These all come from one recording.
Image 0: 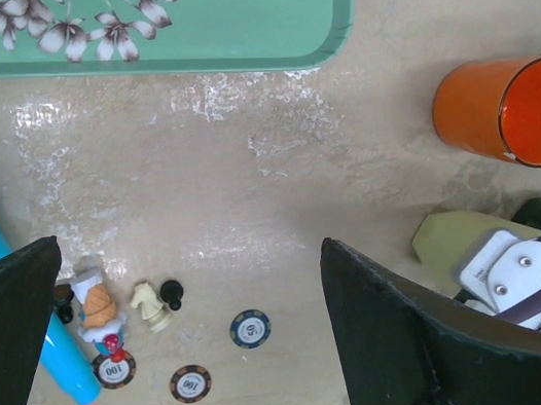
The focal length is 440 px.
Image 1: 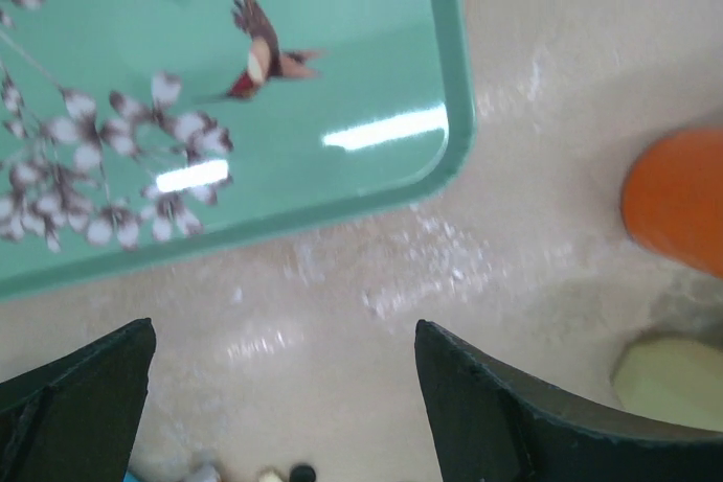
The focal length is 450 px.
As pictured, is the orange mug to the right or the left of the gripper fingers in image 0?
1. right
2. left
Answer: 1
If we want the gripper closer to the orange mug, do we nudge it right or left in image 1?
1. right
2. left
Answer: 1
